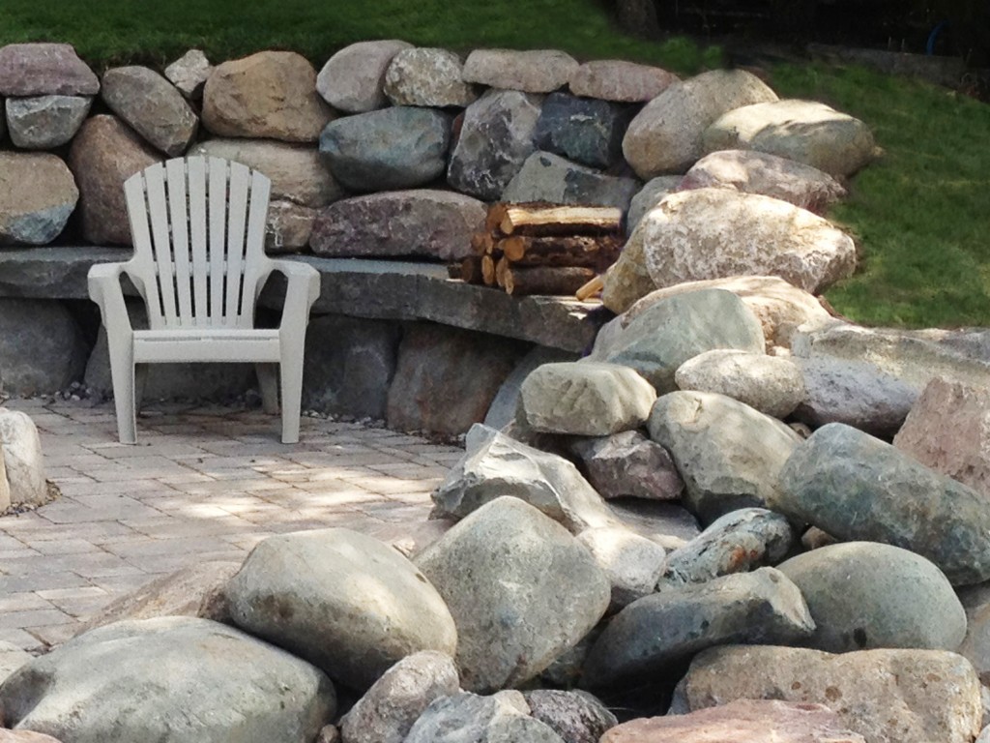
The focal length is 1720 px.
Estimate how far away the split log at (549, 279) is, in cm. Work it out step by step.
Edge pixels: (503, 278), (593, 278)
True size: about 34.3 cm
Size in the image = 593 - 503 = 90 px
Distance from the camera = focal length * true size / size in the image = 1720 * 34.3 / 90 = 655.5 cm
